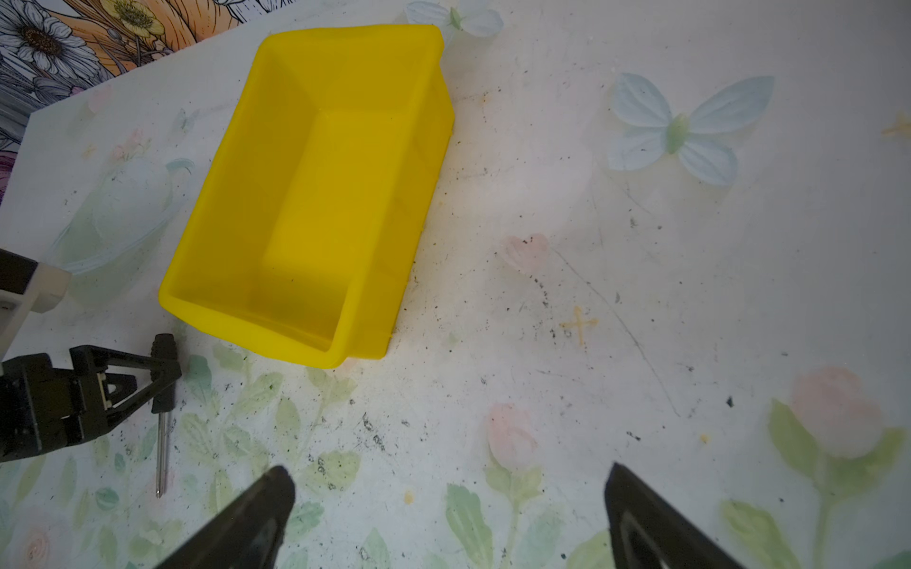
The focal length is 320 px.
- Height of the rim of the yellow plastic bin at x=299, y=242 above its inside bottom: 7.3 cm
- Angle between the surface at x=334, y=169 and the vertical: 89 degrees
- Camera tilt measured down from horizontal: 68 degrees
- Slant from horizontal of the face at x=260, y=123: 88 degrees
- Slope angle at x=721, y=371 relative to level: 0 degrees
